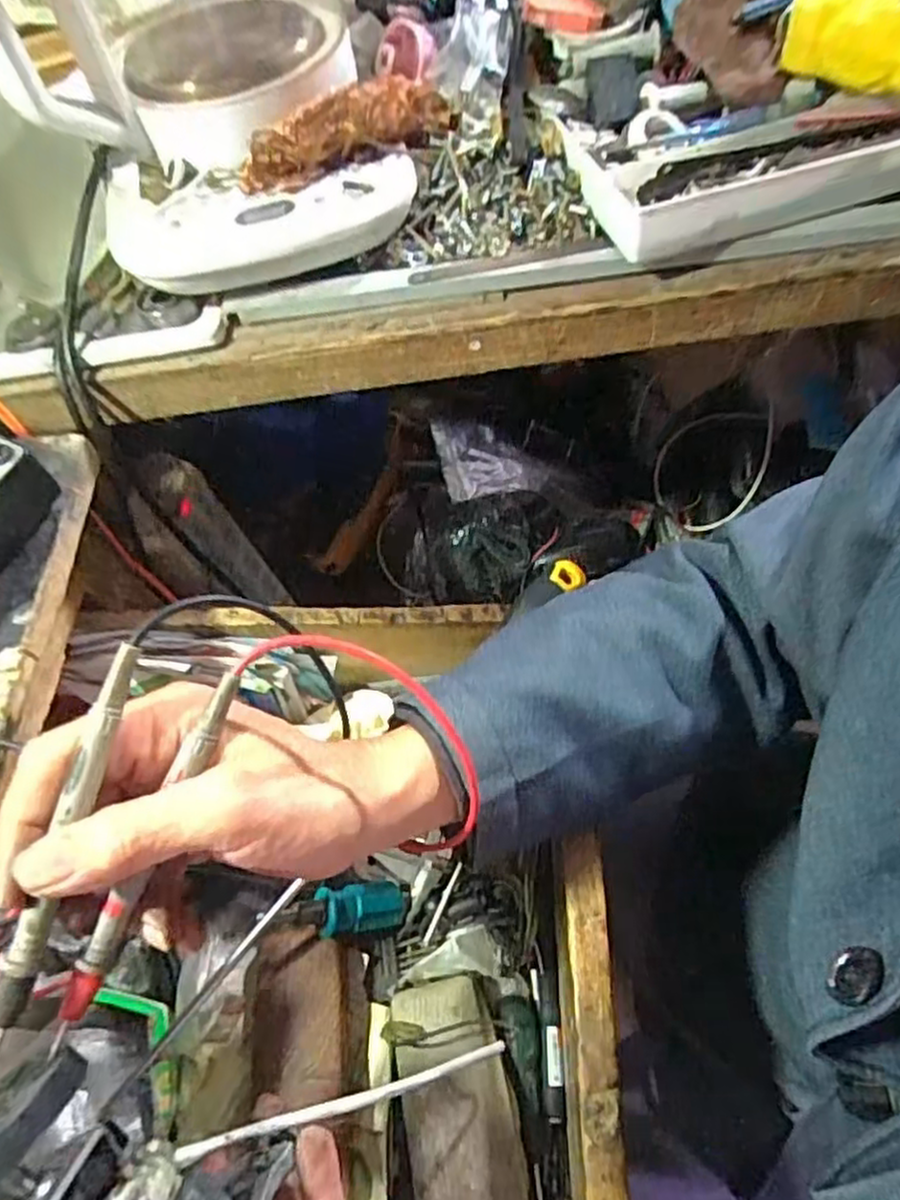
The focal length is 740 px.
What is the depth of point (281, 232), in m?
0.38
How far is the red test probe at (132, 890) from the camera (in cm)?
25.6
